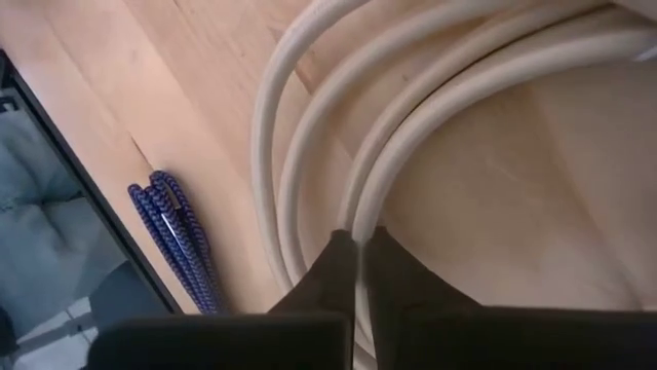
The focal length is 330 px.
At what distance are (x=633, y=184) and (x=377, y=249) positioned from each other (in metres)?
0.054

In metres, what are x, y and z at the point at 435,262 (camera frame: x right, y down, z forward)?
(0.029, 0.020, 0.088)

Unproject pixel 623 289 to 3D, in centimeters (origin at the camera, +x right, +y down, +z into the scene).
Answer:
(6.4, 2.2, 7.1)

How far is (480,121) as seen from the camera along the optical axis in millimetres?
71

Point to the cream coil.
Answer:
[357, 220]

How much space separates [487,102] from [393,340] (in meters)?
0.053

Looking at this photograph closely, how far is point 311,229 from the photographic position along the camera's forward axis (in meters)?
0.113

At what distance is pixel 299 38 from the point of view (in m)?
0.080

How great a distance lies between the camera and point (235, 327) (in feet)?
0.113

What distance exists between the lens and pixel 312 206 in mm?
109

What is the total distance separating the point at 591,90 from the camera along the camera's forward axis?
0.061 m

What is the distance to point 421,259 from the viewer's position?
9.0 centimetres

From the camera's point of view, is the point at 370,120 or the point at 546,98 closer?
the point at 546,98

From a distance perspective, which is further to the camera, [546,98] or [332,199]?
[332,199]

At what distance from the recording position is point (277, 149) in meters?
0.108

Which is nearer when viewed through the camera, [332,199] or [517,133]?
[517,133]

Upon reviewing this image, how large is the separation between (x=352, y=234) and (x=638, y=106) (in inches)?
2.59
